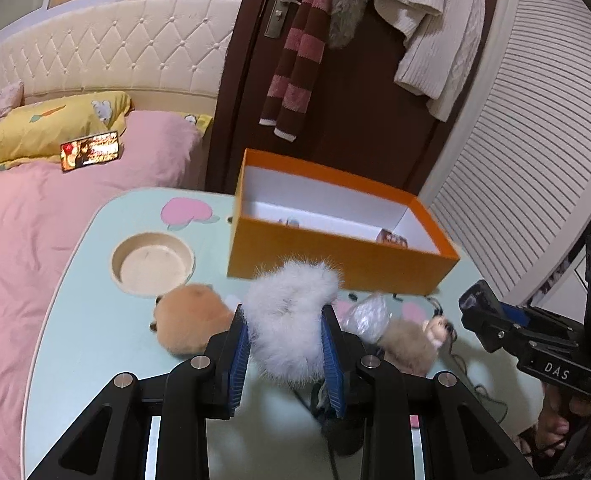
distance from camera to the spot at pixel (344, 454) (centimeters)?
12.6 cm
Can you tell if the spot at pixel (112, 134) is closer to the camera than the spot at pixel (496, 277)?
Yes
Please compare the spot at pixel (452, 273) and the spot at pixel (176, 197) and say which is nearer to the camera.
The spot at pixel (176, 197)
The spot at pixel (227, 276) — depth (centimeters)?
21.8 cm
